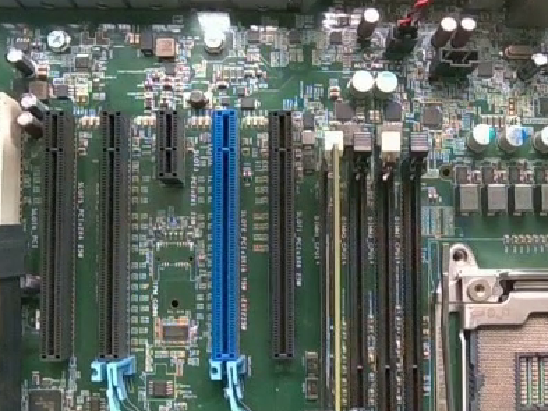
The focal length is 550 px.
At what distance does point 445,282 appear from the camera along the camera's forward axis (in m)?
0.20

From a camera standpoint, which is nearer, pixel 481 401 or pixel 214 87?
pixel 481 401

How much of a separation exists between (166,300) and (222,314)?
23 mm

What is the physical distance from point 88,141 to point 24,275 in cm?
5.5

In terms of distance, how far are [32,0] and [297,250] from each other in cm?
13.6

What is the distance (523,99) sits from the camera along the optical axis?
21.4 centimetres

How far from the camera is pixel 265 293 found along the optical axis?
20.6 cm

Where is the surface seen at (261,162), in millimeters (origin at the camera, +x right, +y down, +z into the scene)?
(-5, -16, 213)

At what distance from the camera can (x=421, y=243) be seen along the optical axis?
0.21 meters

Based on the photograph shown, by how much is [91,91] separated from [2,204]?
0.176 feet

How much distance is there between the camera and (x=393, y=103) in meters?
0.21

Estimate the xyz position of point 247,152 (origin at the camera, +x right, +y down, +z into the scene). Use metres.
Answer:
(-0.010, -0.020, 0.214)

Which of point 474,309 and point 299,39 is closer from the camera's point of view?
point 474,309

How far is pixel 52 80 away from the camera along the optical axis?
219 millimetres

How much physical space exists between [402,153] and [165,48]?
0.10 m

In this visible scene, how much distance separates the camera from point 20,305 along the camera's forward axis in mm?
197

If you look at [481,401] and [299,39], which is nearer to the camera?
[481,401]

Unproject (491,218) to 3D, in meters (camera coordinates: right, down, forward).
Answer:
(0.084, 0.005, 0.208)

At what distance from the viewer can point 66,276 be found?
204 mm

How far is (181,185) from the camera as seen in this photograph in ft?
0.69

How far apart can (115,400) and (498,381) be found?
5.51 inches
